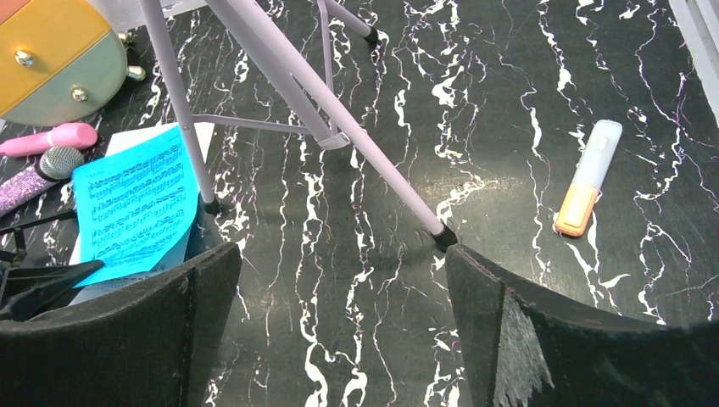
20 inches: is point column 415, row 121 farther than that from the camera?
No

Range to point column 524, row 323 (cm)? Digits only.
8.0

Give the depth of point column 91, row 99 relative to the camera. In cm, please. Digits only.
59.2

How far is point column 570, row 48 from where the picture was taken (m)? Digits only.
0.398

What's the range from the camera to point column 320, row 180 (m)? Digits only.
0.439

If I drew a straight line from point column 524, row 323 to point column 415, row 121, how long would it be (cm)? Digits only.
37.0

